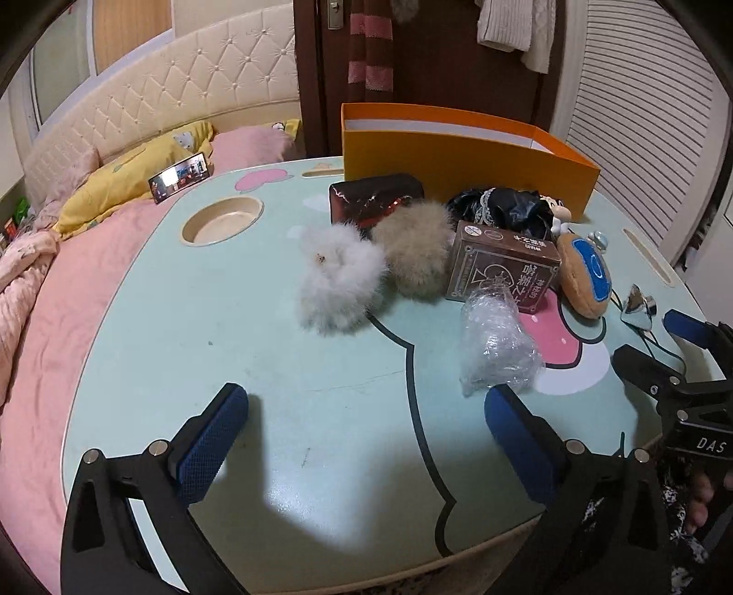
what's the real distance the spot at (582,363) to the spot at (543,451)
(Unit: metres)
Answer:
It comes to 0.096 m.
What's the 3D distance the spot at (204,111) to the open orange box at (462,151), in metres?
Answer:
Close to 0.925 m.
Give a pixel on a beige pompom, and its distance along the optical axis in metres.
Answer:
(418,256), 0.135 m
The spot at (196,171): less than 1 m from camera?
Answer:
yes
At which pixel can you see a brown card box, and how far away, in metres?
Answer:
(501,270), 0.129 m
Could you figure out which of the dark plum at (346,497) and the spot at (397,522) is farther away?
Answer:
I'd need a view that shows the dark plum, and this one doesn't.
Give the pixel coordinates of the phone.
Answer:
(181,176)
